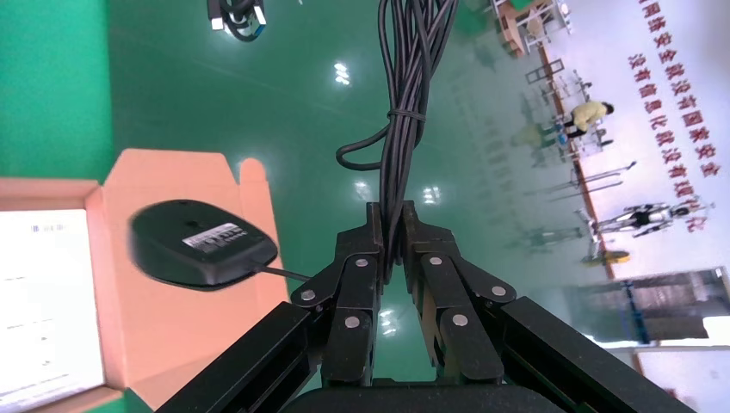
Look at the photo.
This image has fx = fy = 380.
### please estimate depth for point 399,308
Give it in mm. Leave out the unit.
806

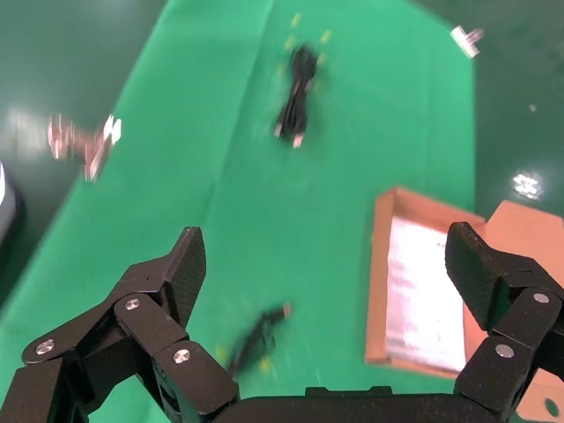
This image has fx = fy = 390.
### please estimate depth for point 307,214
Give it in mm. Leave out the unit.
528

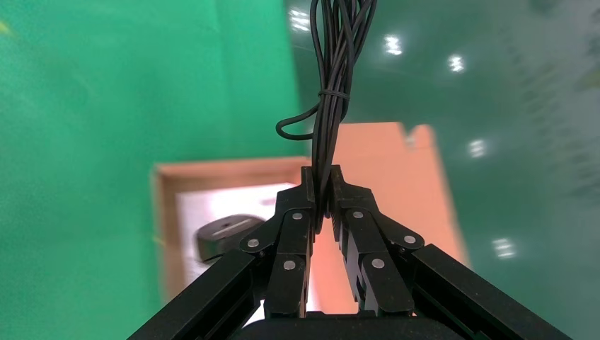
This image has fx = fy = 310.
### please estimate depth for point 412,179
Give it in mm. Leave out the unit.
466

